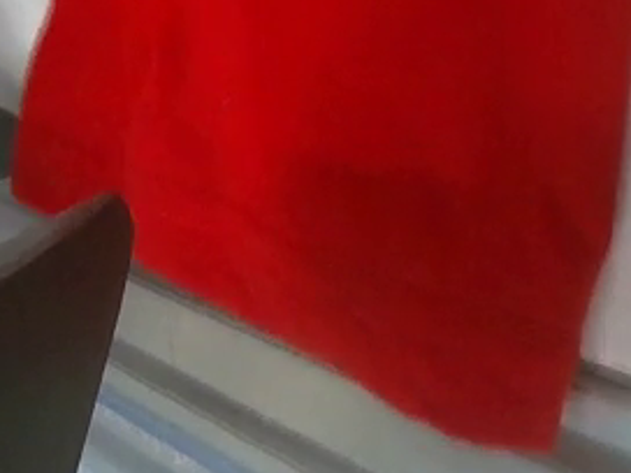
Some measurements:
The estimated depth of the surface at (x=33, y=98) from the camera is 26.4cm.
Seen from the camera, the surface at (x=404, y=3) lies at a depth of 17.0cm.
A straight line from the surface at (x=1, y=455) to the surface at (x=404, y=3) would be 10.5cm long.
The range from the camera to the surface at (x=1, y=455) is 11.1cm.
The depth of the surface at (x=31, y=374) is 11.8cm.
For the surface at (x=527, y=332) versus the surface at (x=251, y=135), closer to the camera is the surface at (x=527, y=332).
